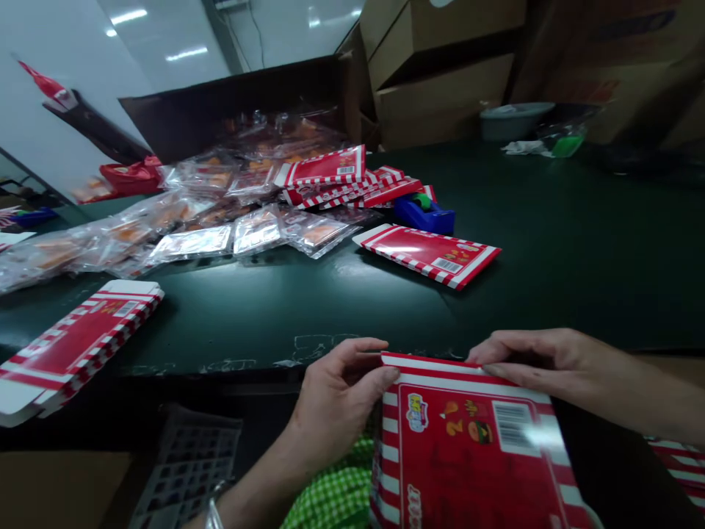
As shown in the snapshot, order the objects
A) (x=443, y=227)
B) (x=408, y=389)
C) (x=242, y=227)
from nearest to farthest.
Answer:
(x=408, y=389) < (x=443, y=227) < (x=242, y=227)

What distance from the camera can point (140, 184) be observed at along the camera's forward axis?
5.371 feet

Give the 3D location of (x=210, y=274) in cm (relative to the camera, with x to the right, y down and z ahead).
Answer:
(-32.5, 3.0, 48.4)

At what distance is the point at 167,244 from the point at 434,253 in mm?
627

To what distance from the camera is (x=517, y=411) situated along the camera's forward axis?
210 mm

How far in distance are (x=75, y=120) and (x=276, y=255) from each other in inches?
82.77

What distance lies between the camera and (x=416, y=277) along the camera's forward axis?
1.441 ft

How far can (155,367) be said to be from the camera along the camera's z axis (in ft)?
1.023

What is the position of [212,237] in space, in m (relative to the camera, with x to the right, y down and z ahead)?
(-0.361, -0.094, 0.548)

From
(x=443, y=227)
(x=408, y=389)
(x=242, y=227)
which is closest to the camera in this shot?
(x=408, y=389)

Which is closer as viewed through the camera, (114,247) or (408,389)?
(408,389)

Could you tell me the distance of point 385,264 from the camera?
0.479 metres

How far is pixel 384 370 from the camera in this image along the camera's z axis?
21.3 cm

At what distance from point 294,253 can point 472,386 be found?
43.2cm

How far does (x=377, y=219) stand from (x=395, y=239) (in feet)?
0.433

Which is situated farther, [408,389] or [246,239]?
[246,239]

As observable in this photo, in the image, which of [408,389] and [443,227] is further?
[443,227]

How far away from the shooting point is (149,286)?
408 millimetres

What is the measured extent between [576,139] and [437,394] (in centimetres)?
103.6

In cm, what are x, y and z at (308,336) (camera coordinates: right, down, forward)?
(-6.8, 14.3, 34.4)

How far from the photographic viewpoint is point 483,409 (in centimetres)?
20.9

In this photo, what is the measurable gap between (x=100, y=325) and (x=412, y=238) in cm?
60.4

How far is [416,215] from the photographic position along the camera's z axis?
53.3 centimetres
